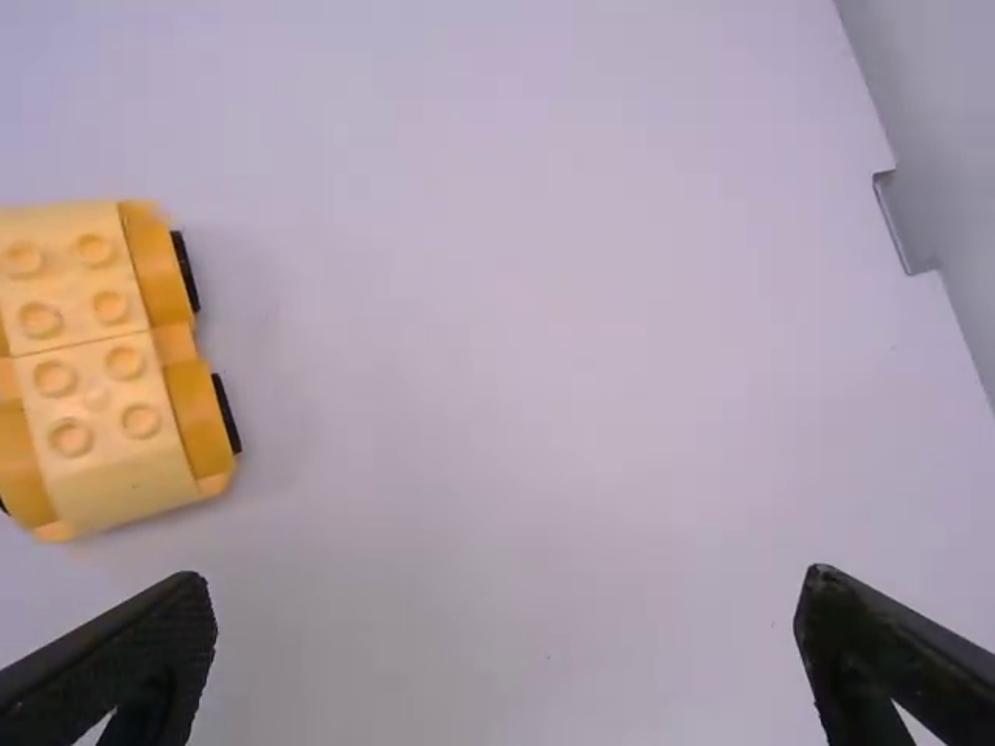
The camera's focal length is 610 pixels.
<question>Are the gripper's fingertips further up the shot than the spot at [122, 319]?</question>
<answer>No.</answer>
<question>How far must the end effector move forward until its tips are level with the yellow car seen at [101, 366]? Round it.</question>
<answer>About 7 cm along the axis.</answer>
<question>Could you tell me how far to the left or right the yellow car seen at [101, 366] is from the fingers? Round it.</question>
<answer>Roughly 11 cm to the left for the yellow car seen at [101, 366].</answer>
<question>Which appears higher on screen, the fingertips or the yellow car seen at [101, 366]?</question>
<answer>The yellow car seen at [101, 366] is higher in the photo.</answer>
